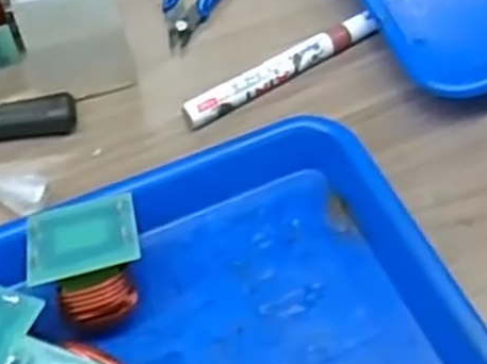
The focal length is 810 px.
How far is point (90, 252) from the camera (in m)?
0.350
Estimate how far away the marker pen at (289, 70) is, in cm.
49.0
